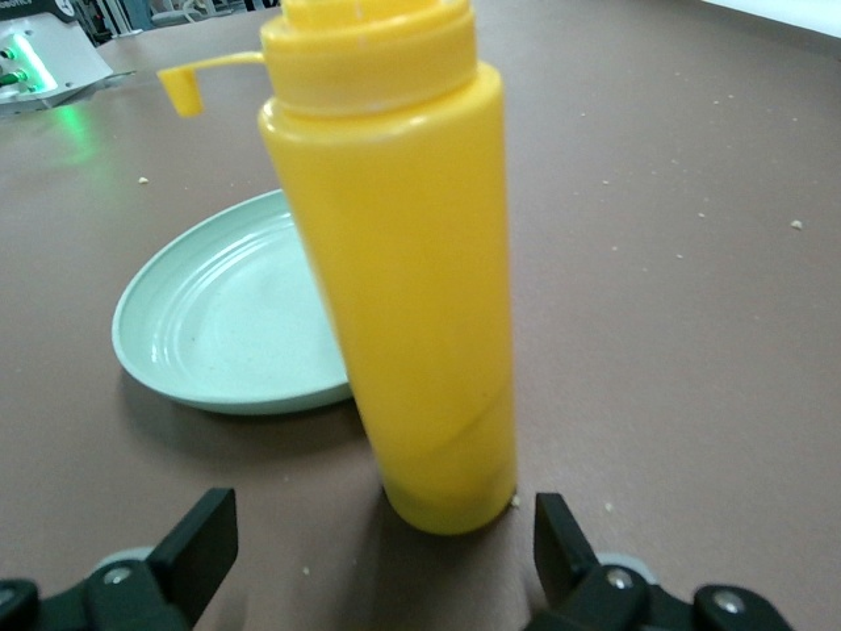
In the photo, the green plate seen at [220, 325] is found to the left of the gripper.
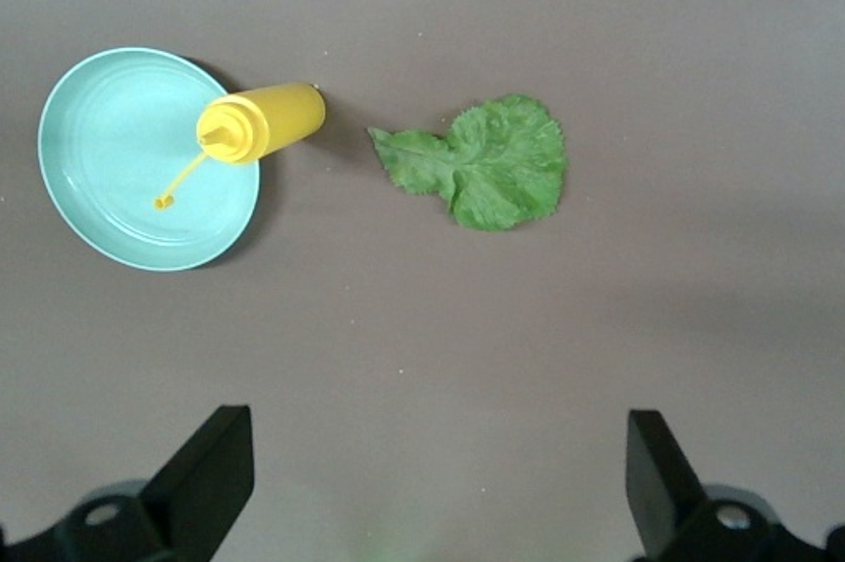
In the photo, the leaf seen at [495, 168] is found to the right of the gripper.
